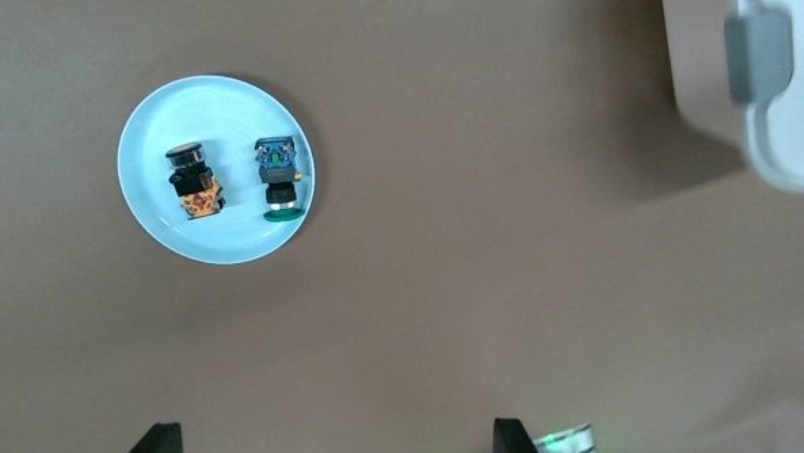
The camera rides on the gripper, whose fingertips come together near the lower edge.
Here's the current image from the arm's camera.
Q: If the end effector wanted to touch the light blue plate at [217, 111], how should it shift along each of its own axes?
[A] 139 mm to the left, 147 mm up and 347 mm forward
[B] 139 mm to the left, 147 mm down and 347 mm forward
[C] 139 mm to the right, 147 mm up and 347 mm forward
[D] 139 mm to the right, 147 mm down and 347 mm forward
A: [A]
